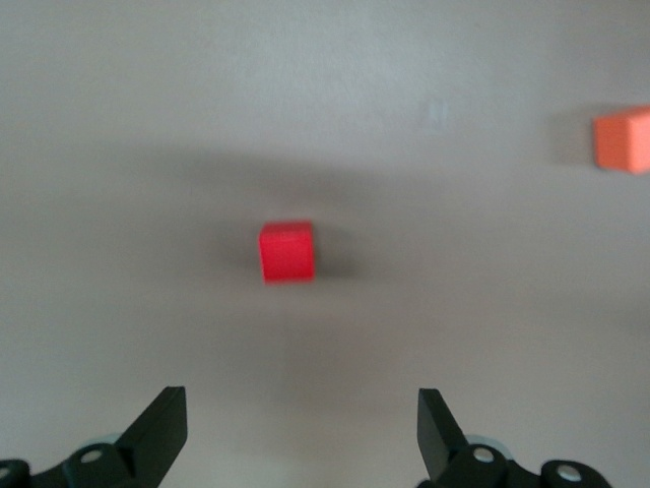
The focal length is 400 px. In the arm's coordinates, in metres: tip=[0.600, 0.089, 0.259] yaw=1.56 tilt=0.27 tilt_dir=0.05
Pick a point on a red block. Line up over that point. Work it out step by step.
Red block: at (285, 241)
Spot straight below the gripper: (313, 224)
Offset right in the picture ≈ -0.026 m
Offset up in the picture ≈ -0.007 m
Picture right, in the arm's axes = (cos(yaw), sin(yaw)) = (cos(1.56), sin(1.56)) = (0.011, 1.000)
Picture up, in the arm's axes = (-sin(yaw), cos(yaw)) = (-1.000, 0.011)
Move = offset right × picture right + offset up × picture up = -0.026 × (0.011, 1.000) + (-0.007) × (-1.000, 0.011) = (0.007, -0.026) m
New position = tip + move = (0.600, 0.089) + (0.007, -0.026) = (0.607, 0.063) m
Distance to move = √(0.007² + (-0.026)²) = 0.027 m
Already lined up (within 0.02 m)? 0.027 ≥ 0.02, so no
